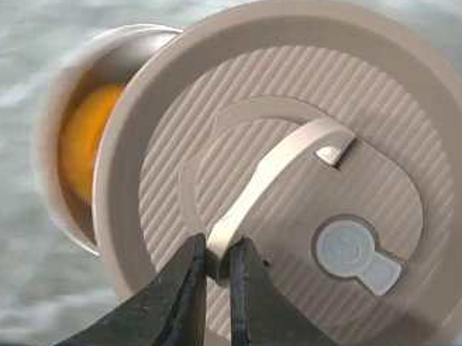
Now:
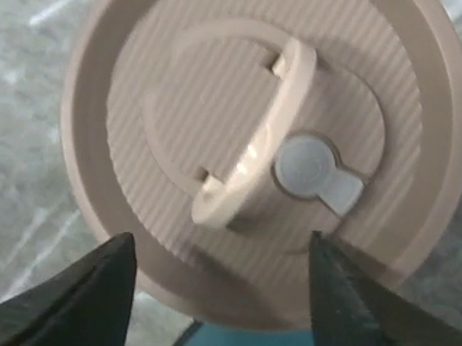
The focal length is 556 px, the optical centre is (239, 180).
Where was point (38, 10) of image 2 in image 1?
[12, 94]
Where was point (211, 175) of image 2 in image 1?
moved
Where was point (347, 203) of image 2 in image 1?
moved
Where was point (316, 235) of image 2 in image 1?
moved
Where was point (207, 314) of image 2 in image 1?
moved
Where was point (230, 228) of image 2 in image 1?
moved
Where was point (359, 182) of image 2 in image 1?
moved
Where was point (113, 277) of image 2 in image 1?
on the gripper
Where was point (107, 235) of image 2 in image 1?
moved
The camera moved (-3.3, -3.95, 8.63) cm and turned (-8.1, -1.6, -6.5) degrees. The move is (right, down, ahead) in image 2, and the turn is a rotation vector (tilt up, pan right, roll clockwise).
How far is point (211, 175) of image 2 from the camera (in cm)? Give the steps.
Same point in image 1: it moved, so can't triangulate
Estimated depth ~ 15.6 cm
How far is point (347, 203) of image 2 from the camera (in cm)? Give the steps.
Same point in image 1: it moved, so can't triangulate
Estimated depth ~ 14.4 cm
